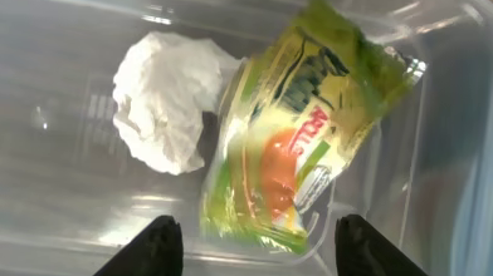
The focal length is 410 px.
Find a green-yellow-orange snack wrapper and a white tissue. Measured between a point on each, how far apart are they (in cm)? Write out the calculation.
Green-yellow-orange snack wrapper: at (336, 74), depth ≈ 15.5 cm
White tissue: at (177, 70), depth ≈ 17.3 cm
Gap across the image ≈ 6.3 cm
Depth gap = 17.3 − 15.5 = 1.8 cm
Straight-line distance = √(gap across the image² + depth gap²) = √(6.3² + 1.8²) = 6.6 cm
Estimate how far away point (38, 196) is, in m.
0.197
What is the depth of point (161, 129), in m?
0.172
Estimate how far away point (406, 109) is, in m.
0.224
